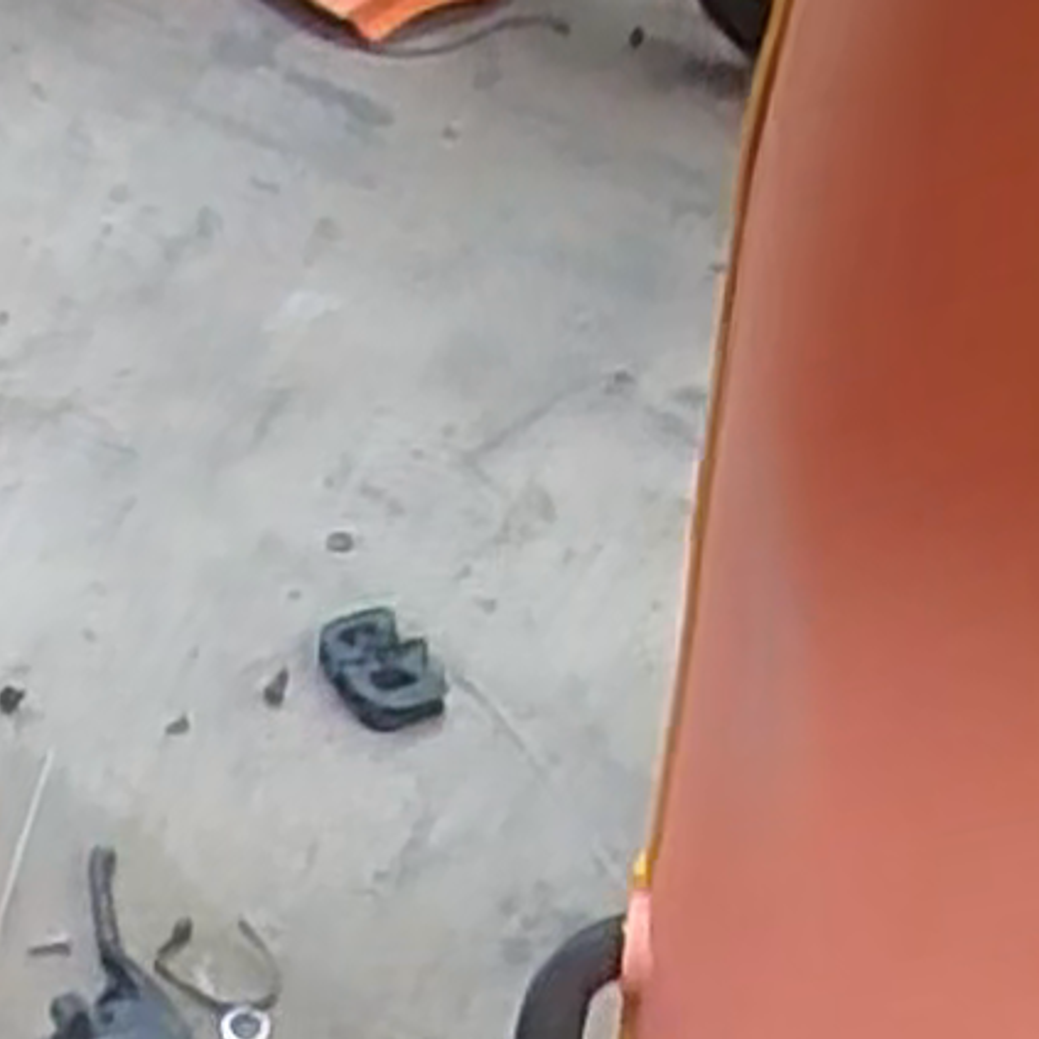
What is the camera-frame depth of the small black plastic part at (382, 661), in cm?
116.9
